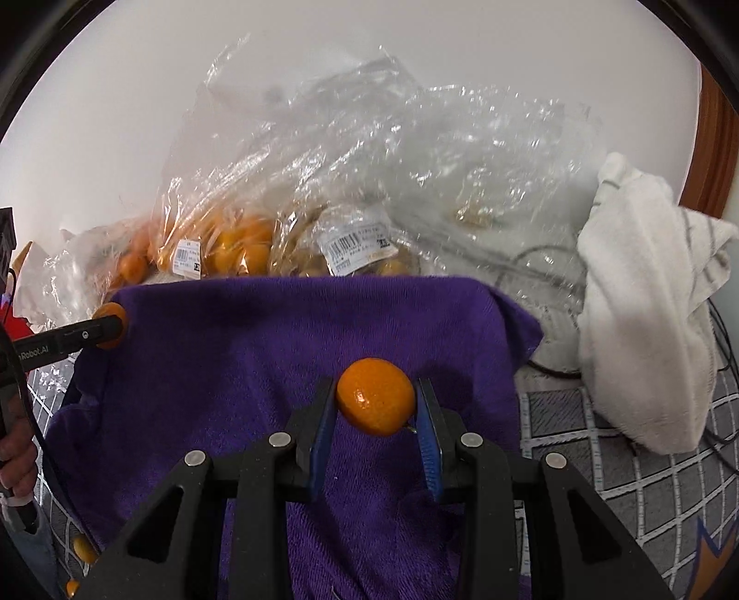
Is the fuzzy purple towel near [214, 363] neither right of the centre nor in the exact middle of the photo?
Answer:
Yes.
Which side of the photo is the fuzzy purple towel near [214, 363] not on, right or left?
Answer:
Right.
